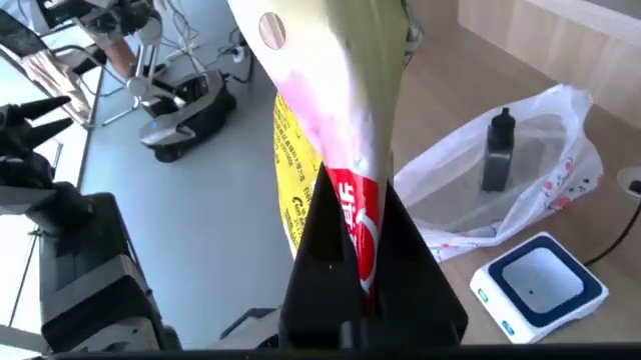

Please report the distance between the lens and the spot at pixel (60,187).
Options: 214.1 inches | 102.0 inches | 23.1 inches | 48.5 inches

23.1 inches

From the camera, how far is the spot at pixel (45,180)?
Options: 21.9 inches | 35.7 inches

21.9 inches

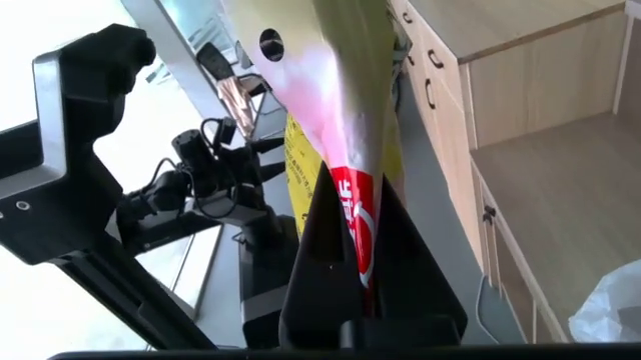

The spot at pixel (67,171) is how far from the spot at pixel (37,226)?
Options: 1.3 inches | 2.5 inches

2.5 inches

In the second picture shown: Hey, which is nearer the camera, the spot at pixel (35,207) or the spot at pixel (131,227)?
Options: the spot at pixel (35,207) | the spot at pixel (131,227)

the spot at pixel (35,207)

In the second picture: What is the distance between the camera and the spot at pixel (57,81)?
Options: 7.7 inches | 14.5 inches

7.7 inches

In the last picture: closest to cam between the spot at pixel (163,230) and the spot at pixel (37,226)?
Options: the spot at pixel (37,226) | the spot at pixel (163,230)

the spot at pixel (37,226)

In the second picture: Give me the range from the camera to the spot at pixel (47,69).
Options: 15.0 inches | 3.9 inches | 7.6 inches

7.6 inches

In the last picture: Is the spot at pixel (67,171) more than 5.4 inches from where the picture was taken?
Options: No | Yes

Yes

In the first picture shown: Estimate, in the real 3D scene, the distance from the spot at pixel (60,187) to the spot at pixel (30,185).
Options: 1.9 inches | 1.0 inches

1.9 inches

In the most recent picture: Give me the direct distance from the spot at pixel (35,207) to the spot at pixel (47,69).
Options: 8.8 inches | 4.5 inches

4.5 inches

